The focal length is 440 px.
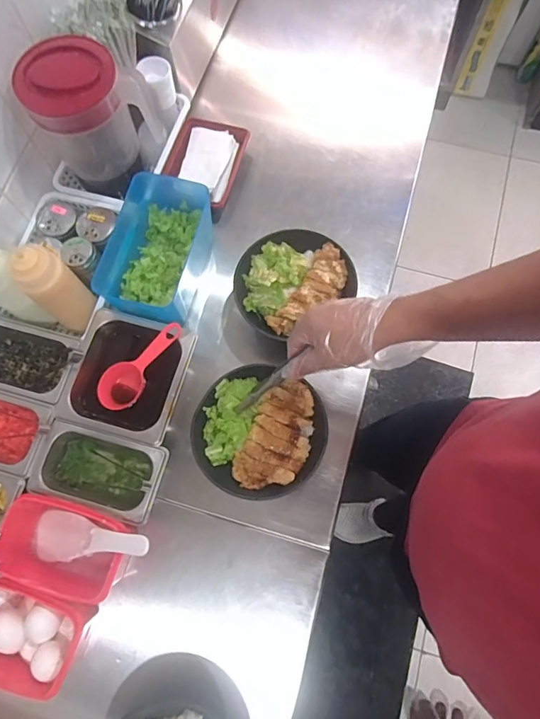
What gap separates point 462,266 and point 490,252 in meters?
0.13

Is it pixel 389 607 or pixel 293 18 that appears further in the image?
pixel 389 607

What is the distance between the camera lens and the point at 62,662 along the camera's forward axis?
52.5 centimetres

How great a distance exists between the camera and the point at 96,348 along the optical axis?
2.147 ft

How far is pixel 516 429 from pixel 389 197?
553 mm

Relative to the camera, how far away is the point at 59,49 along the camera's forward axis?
0.61 metres

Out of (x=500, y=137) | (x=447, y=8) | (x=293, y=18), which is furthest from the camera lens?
(x=500, y=137)

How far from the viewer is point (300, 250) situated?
69.5cm

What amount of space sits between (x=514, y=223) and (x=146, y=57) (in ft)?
4.42

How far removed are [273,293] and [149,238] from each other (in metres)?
0.25

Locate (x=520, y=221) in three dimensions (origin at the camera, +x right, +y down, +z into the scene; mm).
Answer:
(879, -484, 1539)

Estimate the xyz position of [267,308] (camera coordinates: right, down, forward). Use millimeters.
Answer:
(-4, -76, 661)

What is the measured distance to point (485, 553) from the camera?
31.0 cm

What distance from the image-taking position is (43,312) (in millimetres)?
666

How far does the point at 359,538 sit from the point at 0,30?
4.437 feet

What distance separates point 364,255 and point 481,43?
1450 mm

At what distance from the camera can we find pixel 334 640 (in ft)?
4.12

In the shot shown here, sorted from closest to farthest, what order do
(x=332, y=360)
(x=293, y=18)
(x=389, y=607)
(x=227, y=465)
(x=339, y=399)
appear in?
(x=332, y=360), (x=227, y=465), (x=339, y=399), (x=293, y=18), (x=389, y=607)

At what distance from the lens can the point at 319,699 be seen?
3.999ft

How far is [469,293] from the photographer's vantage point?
1.388 ft

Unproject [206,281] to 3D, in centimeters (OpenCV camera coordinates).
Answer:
(-10.9, -13.4, 75.3)

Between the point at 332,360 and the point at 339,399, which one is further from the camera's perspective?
the point at 339,399

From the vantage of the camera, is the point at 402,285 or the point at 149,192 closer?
the point at 149,192
